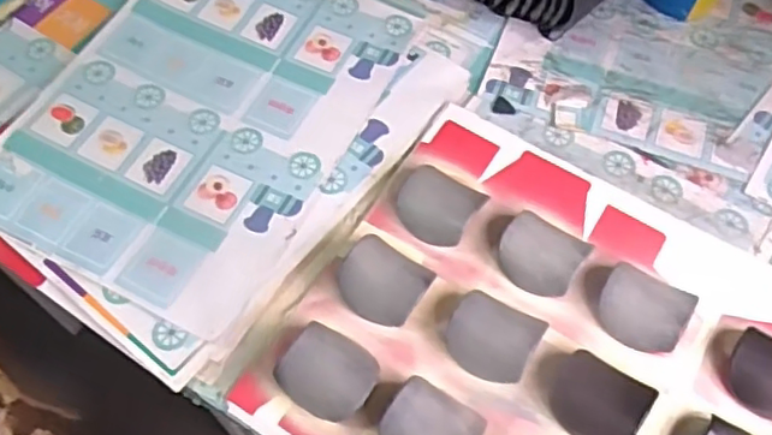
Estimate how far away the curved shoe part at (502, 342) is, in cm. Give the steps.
Opposite edges: (450, 319), (528, 358)
Real size ≈ 9.3 cm
Size in pixels = √((528 - 450)² + (358 - 319)²) = 87 px
Focal length ≈ 720 px
Depth = focal length × real size / size in pixels = 720 × 9.3 / 87 = 77.0 cm
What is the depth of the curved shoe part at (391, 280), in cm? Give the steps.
Opposite edges: (343, 259), (414, 306)
Real size ≈ 9.4 cm
Size in pixels = √((414 - 343)² + (306 - 259)²) = 85 px
Depth = focal length × real size / size in pixels = 720 × 9.4 / 85 = 79.6 cm
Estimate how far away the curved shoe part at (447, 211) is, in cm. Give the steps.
Opposite edges: (399, 188), (465, 223)
Real size ≈ 8.8 cm
Size in pixels = √((465 - 399)² + (223 - 188)²) = 75 px
Depth = focal length × real size / size in pixels = 720 × 8.8 / 75 = 84.5 cm
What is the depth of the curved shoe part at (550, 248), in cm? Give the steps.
Opposite edges: (501, 235), (573, 275)
Real size ≈ 9.3 cm
Size in pixels = √((573 - 501)² + (275 - 235)²) = 82 px
Depth = focal length × real size / size in pixels = 720 × 9.3 / 82 = 81.7 cm
